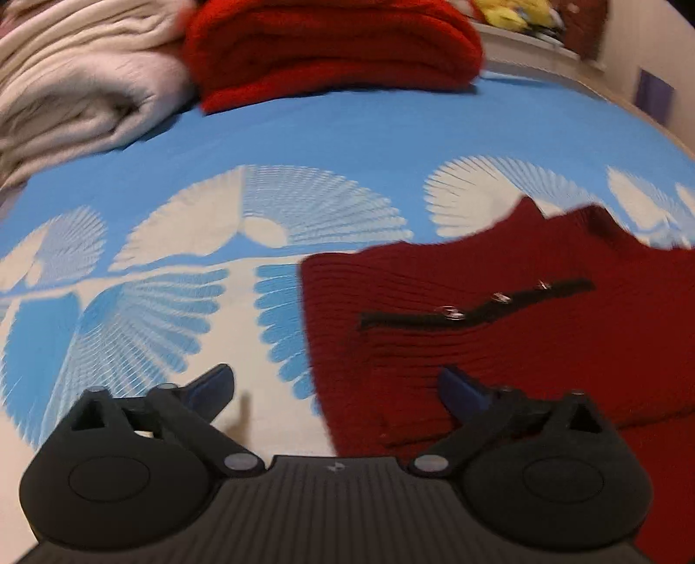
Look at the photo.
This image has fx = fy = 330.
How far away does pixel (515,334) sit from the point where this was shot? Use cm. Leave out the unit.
16.8
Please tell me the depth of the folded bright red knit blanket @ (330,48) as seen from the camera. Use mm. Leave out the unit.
443
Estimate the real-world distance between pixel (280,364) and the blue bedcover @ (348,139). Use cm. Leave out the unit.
30.9
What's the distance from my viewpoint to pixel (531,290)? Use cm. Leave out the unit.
18.8
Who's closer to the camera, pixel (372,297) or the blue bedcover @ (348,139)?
pixel (372,297)
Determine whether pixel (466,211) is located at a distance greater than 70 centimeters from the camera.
nope
